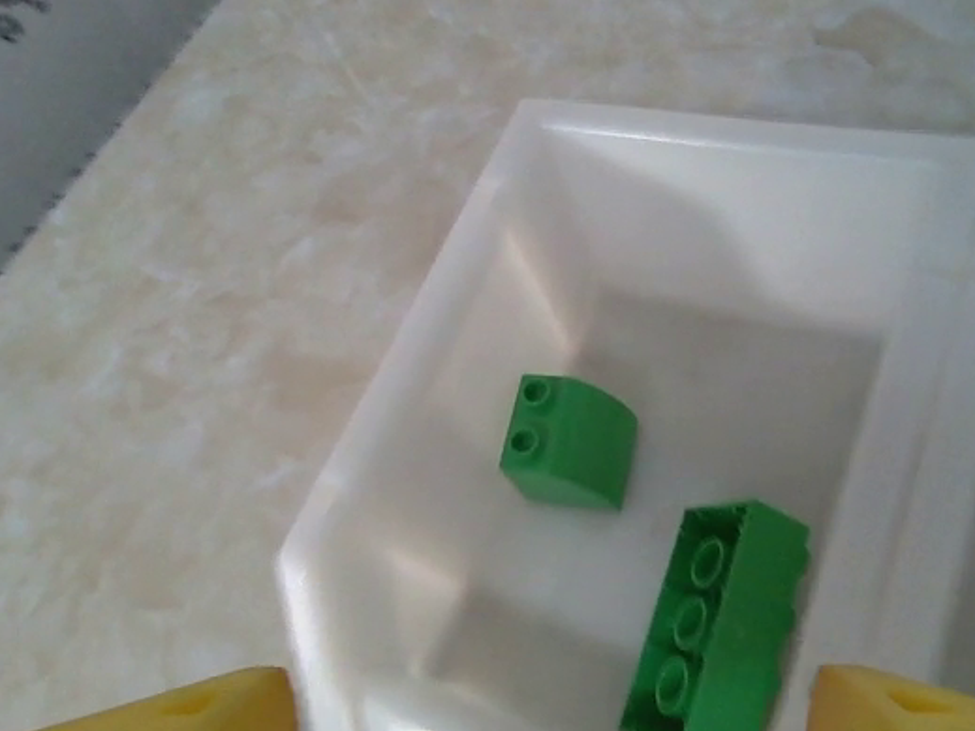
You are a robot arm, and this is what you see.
Q: If the box drawn around the long green brick near 718,636 is expanded until it covers the green wedge brick near 570,442 too, which vertical edge of the box stays where it was, the left or right one?
A: right
Q: Which side of the green wedge brick near 570,442 is the midpoint between the green wedge brick near 570,442 and the long green brick near 718,636, left or right?
A: right
